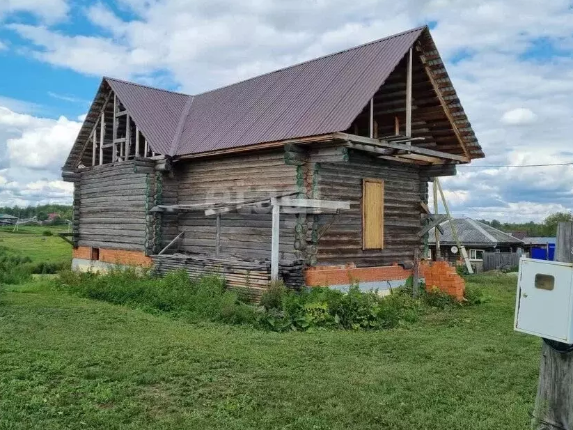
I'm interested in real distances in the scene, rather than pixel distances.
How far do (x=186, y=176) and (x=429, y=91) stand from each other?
837 cm

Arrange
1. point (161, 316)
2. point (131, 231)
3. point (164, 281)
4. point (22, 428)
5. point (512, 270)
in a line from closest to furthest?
1. point (22, 428)
2. point (161, 316)
3. point (164, 281)
4. point (131, 231)
5. point (512, 270)

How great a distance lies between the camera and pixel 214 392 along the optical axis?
275 inches

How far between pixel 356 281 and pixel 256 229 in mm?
3292

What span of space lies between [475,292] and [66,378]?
13.5 metres

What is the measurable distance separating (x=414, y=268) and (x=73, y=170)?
1496 cm

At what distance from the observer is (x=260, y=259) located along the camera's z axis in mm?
15680

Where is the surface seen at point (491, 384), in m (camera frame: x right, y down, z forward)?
(2.86, 2.37, 7.78)

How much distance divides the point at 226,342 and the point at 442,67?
10028mm

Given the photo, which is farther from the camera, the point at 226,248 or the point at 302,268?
the point at 226,248

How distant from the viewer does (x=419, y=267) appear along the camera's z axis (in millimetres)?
17489

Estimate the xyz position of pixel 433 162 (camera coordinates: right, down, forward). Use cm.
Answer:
(471, -168, 1757)

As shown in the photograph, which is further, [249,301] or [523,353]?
[249,301]

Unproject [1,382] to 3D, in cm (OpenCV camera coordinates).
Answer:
(-376, 221, 707)

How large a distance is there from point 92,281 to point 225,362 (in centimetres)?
1026

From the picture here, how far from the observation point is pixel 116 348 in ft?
30.0

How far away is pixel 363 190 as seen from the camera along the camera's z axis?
15.9 meters

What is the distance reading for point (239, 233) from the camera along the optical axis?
652 inches

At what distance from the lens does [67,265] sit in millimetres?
24761

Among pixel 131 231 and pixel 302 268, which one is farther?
pixel 131 231

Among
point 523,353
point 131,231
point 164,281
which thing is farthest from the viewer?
point 131,231

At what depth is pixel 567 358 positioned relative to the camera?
454 centimetres

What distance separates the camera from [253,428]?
583cm
